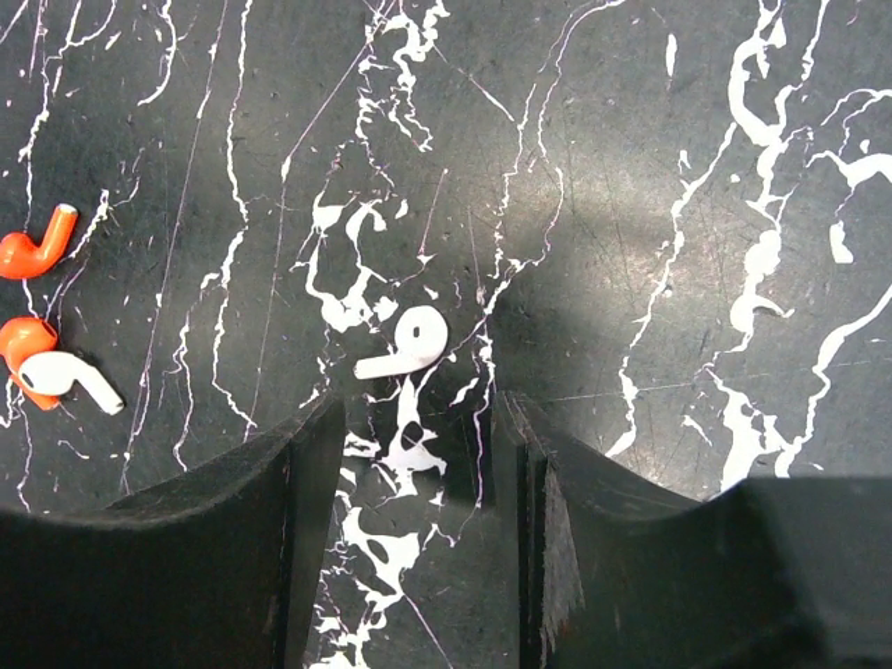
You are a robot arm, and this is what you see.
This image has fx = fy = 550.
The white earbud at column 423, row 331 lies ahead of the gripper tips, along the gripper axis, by 2.6 centimetres.
